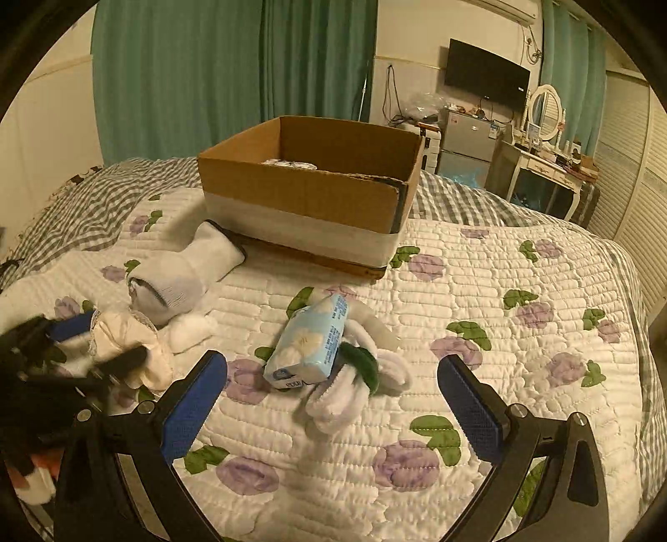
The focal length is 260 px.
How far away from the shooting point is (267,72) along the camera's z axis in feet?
4.95

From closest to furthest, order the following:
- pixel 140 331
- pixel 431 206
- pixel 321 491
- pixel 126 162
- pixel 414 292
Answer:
pixel 321 491 → pixel 140 331 → pixel 414 292 → pixel 431 206 → pixel 126 162

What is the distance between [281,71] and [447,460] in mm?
2346

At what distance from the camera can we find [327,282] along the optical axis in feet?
0.85

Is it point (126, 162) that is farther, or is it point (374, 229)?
point (126, 162)

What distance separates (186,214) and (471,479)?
1.420 ft

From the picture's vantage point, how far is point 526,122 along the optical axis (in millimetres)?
1332

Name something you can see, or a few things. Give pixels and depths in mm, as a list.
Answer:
- cardboard box [308, 187]: 200 mm
- white sock [183, 273]: 188 mm

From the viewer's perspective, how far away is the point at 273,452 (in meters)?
0.14

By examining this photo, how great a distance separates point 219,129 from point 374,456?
1.76 meters

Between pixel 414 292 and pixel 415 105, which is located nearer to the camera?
pixel 414 292

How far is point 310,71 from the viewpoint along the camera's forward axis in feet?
5.09

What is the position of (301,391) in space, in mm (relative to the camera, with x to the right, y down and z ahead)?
(-22, 80, 172)

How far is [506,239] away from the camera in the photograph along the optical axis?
0.974 feet

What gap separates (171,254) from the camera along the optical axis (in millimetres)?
194

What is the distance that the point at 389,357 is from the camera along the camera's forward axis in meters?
0.17

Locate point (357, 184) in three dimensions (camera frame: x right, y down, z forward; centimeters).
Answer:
(1.9, -7.3, 18.6)

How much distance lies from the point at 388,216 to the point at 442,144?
5.434 ft
